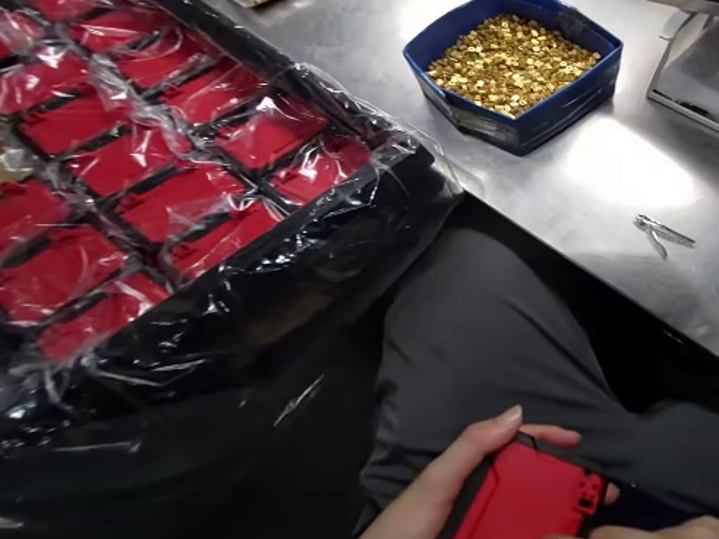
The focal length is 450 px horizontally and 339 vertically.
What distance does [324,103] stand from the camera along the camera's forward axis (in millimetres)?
397

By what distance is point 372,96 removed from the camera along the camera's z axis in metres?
0.465

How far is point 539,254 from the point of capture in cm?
43.1

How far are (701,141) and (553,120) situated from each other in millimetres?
158

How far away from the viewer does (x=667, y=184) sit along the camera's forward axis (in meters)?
0.361

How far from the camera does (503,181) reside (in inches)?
16.77

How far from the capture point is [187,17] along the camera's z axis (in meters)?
0.461

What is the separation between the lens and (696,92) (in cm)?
32.7

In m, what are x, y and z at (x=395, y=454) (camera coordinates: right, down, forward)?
(0.033, 0.178, 0.418)

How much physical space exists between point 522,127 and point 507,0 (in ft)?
0.564

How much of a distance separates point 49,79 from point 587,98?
20.75 inches

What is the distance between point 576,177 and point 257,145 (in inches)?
11.76

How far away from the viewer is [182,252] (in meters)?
0.480

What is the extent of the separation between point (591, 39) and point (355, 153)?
0.261 meters

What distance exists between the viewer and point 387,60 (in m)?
0.473

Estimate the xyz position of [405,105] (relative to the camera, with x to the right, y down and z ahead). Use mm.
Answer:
(30, -215, 458)

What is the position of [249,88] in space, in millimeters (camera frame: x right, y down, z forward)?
(-110, -231, 489)
